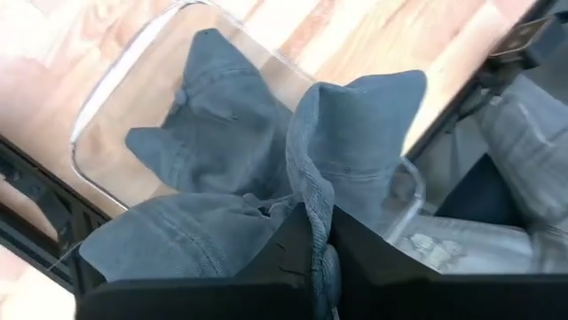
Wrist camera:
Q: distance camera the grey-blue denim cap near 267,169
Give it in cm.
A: 24.4 cm
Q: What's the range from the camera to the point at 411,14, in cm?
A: 31.8 cm
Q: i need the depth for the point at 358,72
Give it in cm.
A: 31.8 cm
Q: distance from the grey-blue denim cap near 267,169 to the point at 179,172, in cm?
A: 8.2 cm
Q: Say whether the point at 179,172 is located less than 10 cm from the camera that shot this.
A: No
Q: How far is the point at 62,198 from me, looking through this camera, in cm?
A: 27.7 cm
